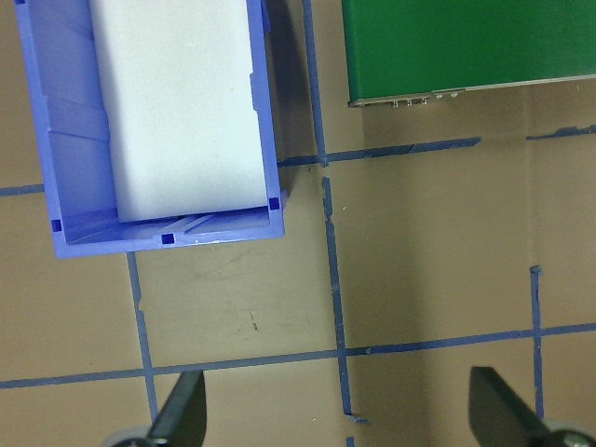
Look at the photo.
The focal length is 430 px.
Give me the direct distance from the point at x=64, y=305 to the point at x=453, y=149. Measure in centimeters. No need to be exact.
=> 50 centimeters
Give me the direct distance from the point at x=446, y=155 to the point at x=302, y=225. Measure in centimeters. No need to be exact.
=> 19 centimeters
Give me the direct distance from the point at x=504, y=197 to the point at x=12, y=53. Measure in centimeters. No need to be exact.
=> 59 centimeters
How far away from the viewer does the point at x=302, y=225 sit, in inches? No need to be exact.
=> 20 inches
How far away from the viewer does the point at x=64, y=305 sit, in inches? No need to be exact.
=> 21 inches
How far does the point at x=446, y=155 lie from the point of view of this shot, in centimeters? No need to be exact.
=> 50 centimeters
